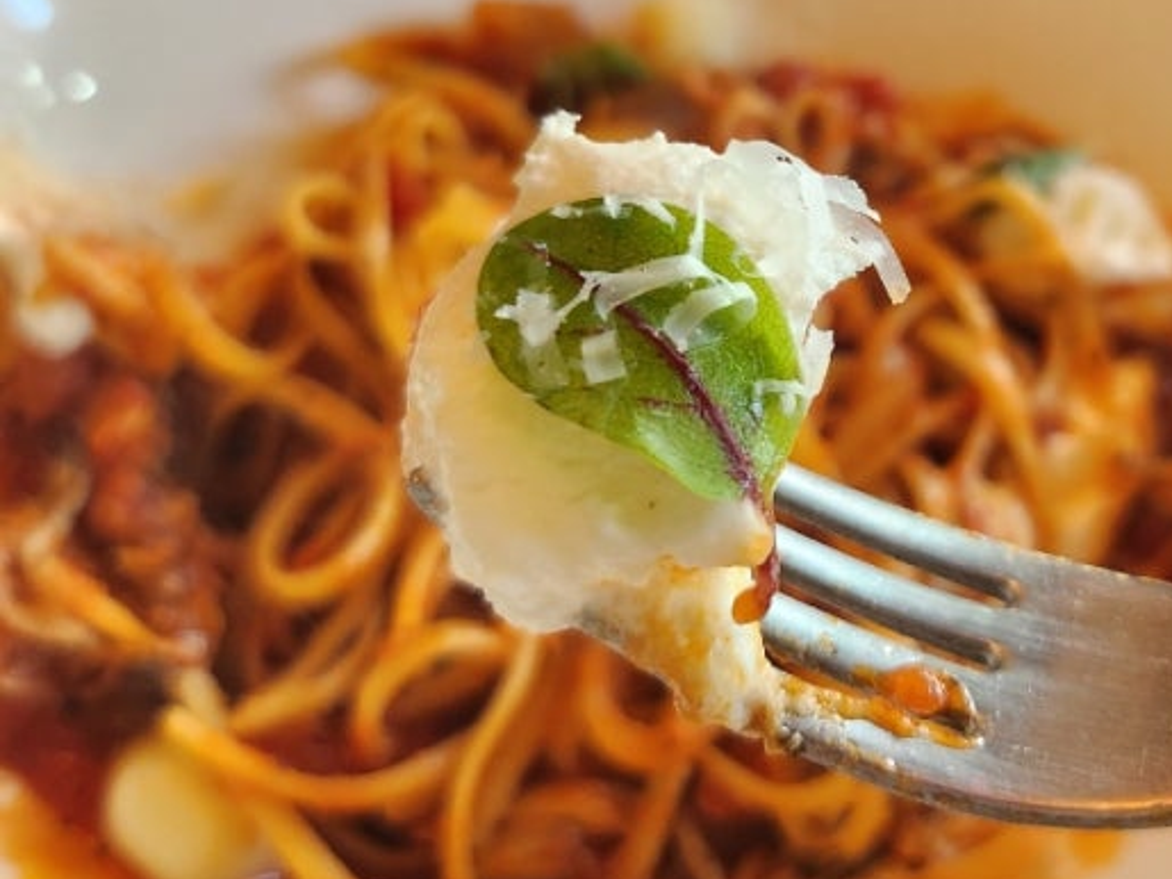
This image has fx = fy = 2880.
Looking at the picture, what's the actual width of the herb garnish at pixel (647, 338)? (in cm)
1.9
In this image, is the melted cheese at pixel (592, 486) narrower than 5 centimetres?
Yes.
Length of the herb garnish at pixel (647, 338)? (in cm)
2.9
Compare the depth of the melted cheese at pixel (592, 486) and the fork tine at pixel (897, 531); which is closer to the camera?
melted cheese
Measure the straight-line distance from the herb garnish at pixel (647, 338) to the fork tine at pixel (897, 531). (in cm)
5.9
